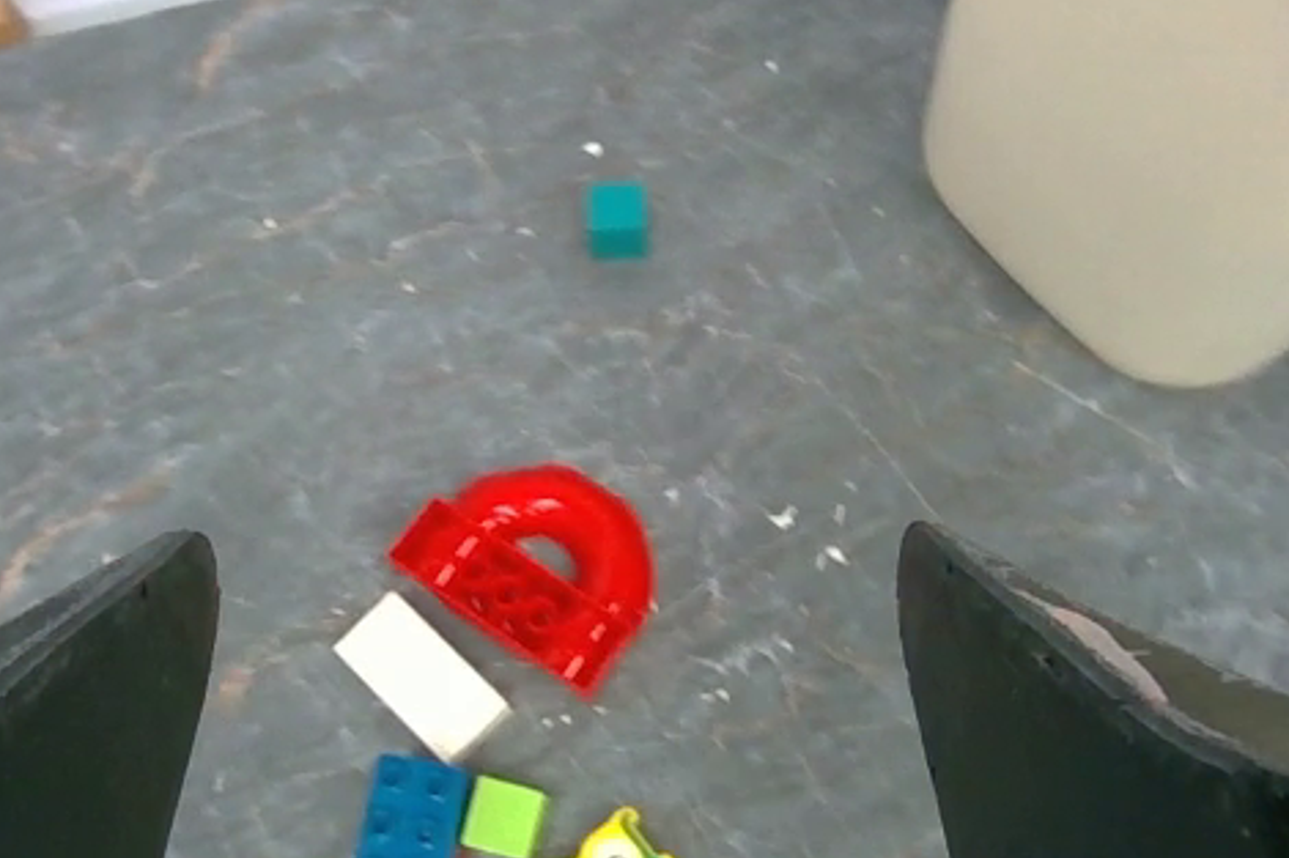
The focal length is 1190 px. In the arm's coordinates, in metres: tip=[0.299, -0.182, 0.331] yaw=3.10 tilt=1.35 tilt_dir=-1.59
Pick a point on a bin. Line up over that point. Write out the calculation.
Bin: at (1279, 37)
Spot straight below the gripper: (631, 848)
Offset right in the picture ~ 0.190 m
Offset up in the picture ~ 0.184 m
Picture right, in the arm's axes = (cos(yaw), sin(yaw)) = (cos(3.10), sin(3.10)) = (-0.999, 0.042)
Picture up, in the arm's axes = (-sin(yaw), cos(yaw)) = (-0.042, -0.999)
Move = offset right * picture right + offset up * picture up = 0.190 * (-0.999, 0.042) + 0.184 * (-0.042, -0.999) = (-0.198, -0.176) m
New position = tip + move = (0.299, -0.182) + (-0.198, -0.176) = (0.101, -0.358) m
Distance to move = sqrt((-0.198)**2 + (-0.176)**2) = 0.265 m
Lined up already (within 0.02 m)? 0.265 >= 0.02, so no
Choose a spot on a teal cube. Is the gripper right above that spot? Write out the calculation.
Teal cube: at (618, 198)
Spot straight below the gripper: (631, 848)
Offset right in the picture ~ 0.003 m
Offset up in the picture ~ 0.268 m
Picture right, in the arm's axes = (cos(yaw), sin(yaw)) = (cos(3.10), sin(3.10)) = (-0.999, 0.042)
Picture up, in the arm's axes = (-sin(yaw), cos(yaw)) = (-0.042, -0.999)
Move = offset right * picture right + offset up * picture up = 0.003 * (-0.999, 0.042) + 0.268 * (-0.042, -0.999) = (-0.014, -0.268) m
New position = tip + move = (0.299, -0.182) + (-0.014, -0.268) = (0.285, -0.450) m
Distance to move = sqrt((-0.014)**2 + (-0.268)**2) = 0.268 m
Lined up (within 0.02 m)? 0.268 >= 0.02, so no
